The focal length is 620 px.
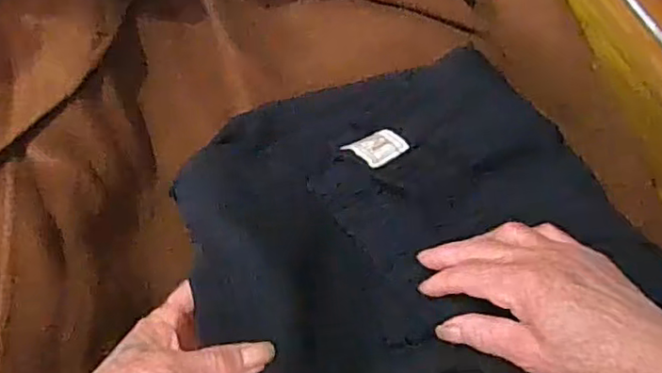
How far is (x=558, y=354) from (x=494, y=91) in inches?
8.45

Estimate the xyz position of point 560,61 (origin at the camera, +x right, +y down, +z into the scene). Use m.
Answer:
(0.207, -0.114, 0.571)

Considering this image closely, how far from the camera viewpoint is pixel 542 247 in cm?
34.5

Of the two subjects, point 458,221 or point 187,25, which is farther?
point 187,25

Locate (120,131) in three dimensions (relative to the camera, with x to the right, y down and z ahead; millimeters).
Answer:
(-170, -45, 483)

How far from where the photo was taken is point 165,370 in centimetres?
31.7

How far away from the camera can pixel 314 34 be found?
54.5cm

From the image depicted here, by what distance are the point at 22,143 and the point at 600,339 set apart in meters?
0.390

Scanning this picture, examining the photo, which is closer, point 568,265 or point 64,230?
point 568,265

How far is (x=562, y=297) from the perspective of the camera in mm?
314

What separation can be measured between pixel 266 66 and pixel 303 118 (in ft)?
0.270

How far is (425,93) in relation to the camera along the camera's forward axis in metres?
0.460

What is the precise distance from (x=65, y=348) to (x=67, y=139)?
0.495 ft

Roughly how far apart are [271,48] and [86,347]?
0.291 meters

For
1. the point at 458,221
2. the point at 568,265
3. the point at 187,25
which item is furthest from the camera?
the point at 187,25

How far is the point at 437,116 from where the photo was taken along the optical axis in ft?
1.471

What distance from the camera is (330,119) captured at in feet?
1.584

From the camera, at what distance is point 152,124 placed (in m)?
0.518

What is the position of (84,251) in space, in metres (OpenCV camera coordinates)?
(-0.176, 0.045, 0.428)

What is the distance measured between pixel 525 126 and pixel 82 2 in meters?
0.362

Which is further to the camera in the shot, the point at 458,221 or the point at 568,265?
the point at 458,221

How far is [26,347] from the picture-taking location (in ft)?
1.225

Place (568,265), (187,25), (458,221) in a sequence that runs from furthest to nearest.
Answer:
(187,25), (458,221), (568,265)
